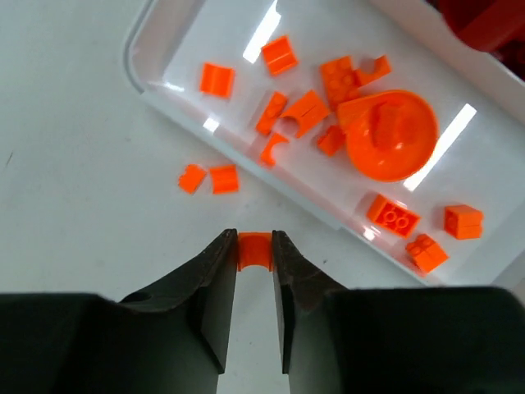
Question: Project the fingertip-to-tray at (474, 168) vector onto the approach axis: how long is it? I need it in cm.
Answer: 5.1 cm

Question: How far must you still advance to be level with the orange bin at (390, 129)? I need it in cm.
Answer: 5.3 cm

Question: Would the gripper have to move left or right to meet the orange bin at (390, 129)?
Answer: right

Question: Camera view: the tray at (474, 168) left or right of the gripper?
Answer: right

